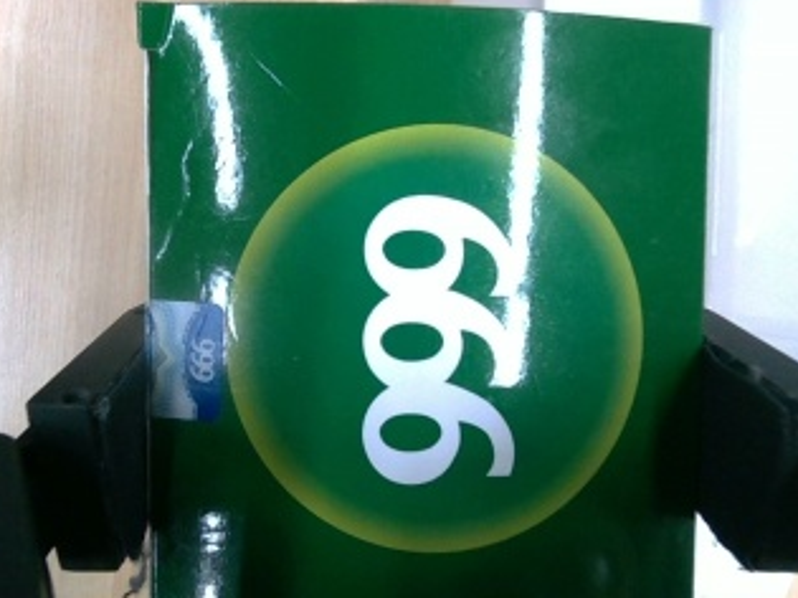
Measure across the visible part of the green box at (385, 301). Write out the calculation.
Physical span ≈ 7.7 cm
Endpoints: (153, 301), (700, 301)
Apparent span = 700 − 153 = 547 px
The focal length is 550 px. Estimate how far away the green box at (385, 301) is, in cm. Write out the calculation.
Distance = focal length × physical span ÷ apparent span = 550 × 7.7 ÷ 547 = 7.7 cm
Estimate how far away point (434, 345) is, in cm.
7.7
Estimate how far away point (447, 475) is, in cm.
7.8
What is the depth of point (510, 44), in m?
0.07
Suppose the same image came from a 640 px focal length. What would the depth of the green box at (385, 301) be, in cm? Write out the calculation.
Distance = focal length × physical span ÷ apparent span = 640 × 7.7 ÷ 547 = 9.0 cm
